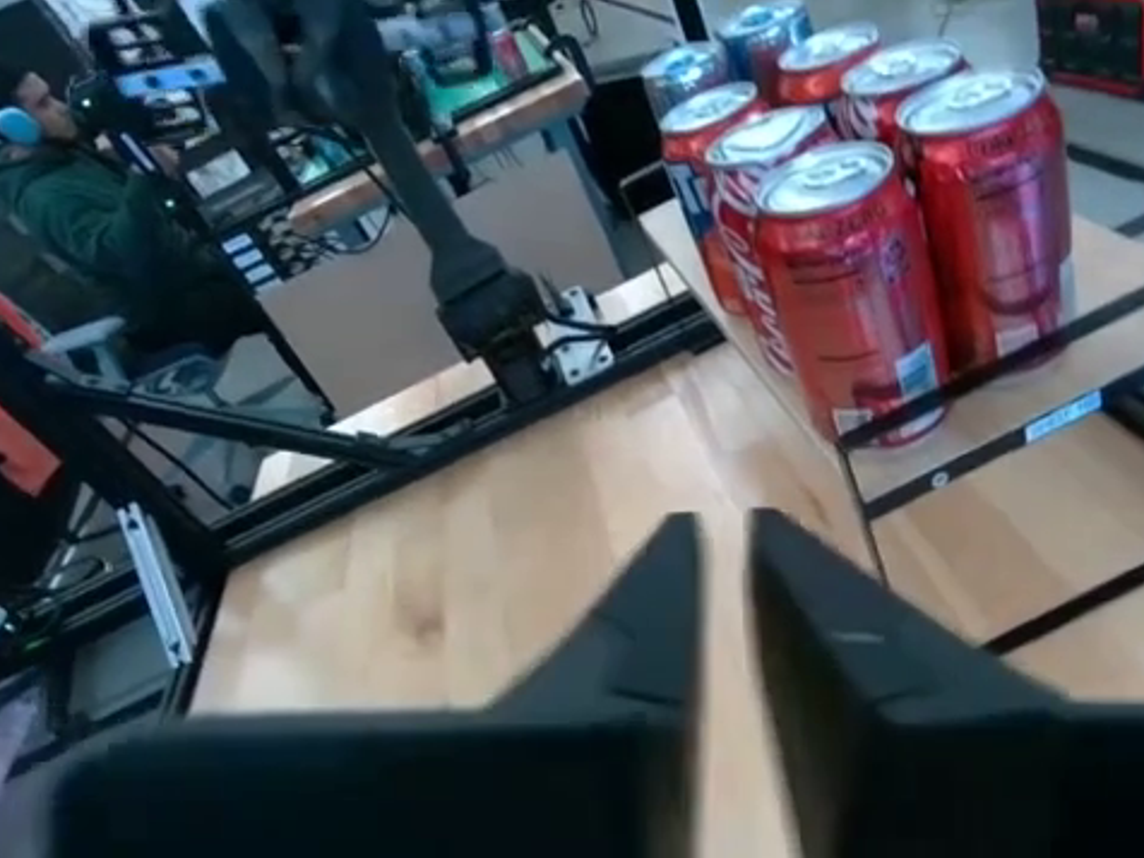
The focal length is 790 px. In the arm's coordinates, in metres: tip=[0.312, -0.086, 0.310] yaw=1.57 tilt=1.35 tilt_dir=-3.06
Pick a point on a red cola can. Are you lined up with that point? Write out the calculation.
Red cola can: pixel (782, 133)
Where the gripper would land if lowered straight down: below the picture
Offset right in the picture ≈ 0.044 m
Offset up in the picture ≈ 0.272 m
Picture right, in the arm's axes = (cos(yaw), sin(yaw)) = (cos(1.57), sin(1.57)) = (0.001, 1.000)
Picture up, in the arm's axes = (-sin(yaw), cos(yaw)) = (-1.000, 0.001)
Move = offset right * picture right + offset up * picture up = 0.044 * (0.001, 1.000) + 0.272 * (-1.000, 0.001) = (-0.272, 0.044) m
New position = tip + move = (0.312, -0.086) + (-0.272, 0.044) = (0.040, -0.042) m
Distance to move = sqrt((-0.272)^2 + 0.044^2) = 0.276 m
Lined up (within 0.02 m)? 0.276 >= 0.02, so no
